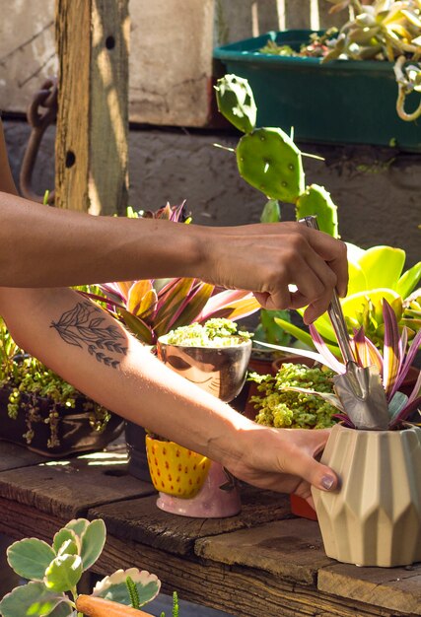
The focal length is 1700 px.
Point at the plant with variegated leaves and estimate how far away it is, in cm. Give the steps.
Position in the image: (172, 299)
Edge pixels: (93, 299), (254, 299)
Apparent size = 254 - 93 = 161 px
Actual size ≈ 20.4 cm
Distance from the camera = focal length · actual size / apparent size = 1700 · 20.4 / 161 = 215.4 cm
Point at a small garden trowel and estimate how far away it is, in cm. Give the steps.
Position in the image: (355, 377)
Edge pixels: (306, 218), (373, 429)
Apparent size = √((373 - 306)² + (429 - 218)²) = 221 px
Actual size ≈ 22.9 cm
Distance from the camera = focal length · actual size / apparent size = 1700 · 22.9 / 221 = 176.2 cm
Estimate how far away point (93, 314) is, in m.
2.051
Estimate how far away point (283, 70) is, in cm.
280.3
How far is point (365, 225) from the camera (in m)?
2.956
